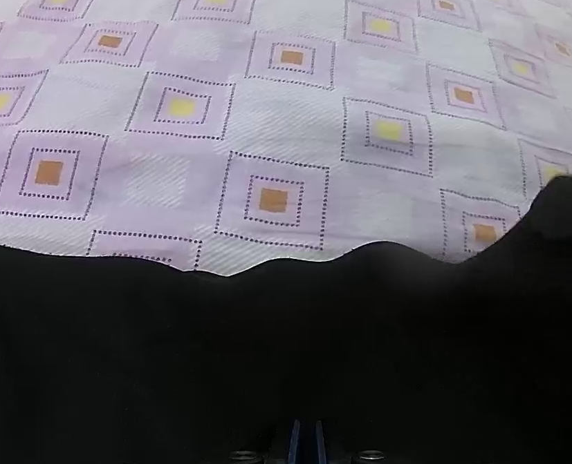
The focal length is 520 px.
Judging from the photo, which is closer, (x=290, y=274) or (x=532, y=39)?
(x=290, y=274)

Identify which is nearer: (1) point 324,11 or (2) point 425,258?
(2) point 425,258

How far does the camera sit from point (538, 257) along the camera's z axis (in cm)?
16.7

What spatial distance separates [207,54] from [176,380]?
0.143 metres

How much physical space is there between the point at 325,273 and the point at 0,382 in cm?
10.7

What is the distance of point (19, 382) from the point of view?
0.131 m

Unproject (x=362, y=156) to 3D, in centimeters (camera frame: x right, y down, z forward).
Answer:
(2.9, -3.0, 19.8)

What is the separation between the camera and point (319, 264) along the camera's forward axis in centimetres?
16.8

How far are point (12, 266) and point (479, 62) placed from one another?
9.29 inches

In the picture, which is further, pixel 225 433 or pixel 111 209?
pixel 111 209

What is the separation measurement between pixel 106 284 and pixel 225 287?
37 millimetres

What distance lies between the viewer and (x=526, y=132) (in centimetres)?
22.6

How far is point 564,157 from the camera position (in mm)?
224

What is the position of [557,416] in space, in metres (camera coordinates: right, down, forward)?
(0.093, 0.061, 0.149)

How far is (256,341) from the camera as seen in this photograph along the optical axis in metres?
0.152

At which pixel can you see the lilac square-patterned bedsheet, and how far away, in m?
[243,61], 0.217 m

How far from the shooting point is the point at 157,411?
0.451 ft

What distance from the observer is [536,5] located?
30.1cm
